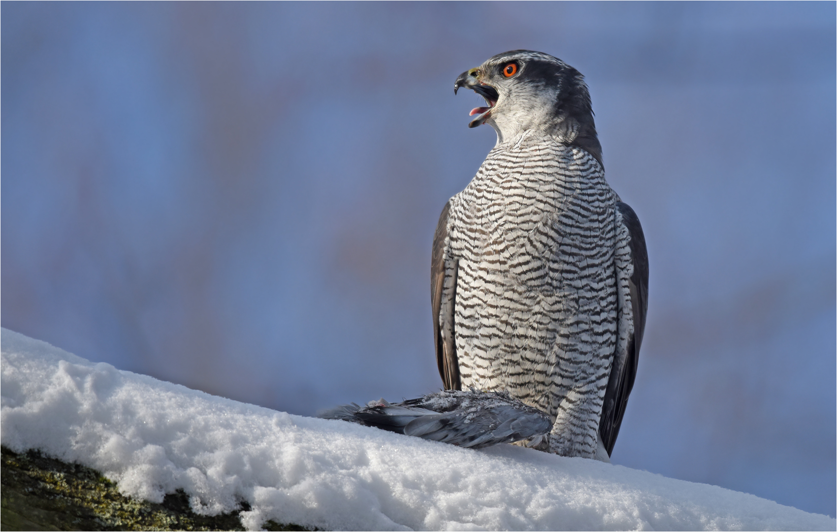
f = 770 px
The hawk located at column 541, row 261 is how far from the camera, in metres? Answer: 0.768 m
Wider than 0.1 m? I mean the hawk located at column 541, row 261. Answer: yep
